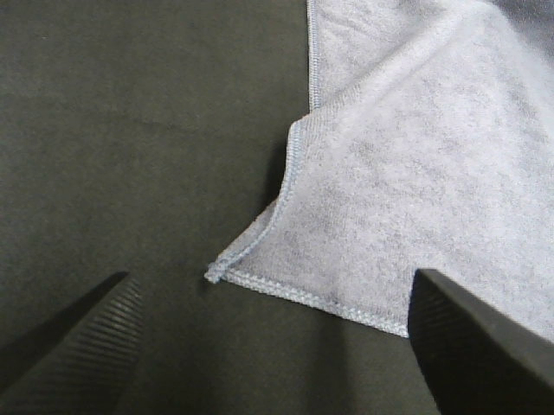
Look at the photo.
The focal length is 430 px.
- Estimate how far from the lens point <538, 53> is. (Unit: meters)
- 0.386 m.
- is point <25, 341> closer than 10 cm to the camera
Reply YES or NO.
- YES.
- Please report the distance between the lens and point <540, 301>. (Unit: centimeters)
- 23.3 cm.
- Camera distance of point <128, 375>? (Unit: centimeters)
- 11.0 cm.
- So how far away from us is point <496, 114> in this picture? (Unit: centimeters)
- 30.6 cm.
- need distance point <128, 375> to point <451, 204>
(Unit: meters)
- 0.194 m.
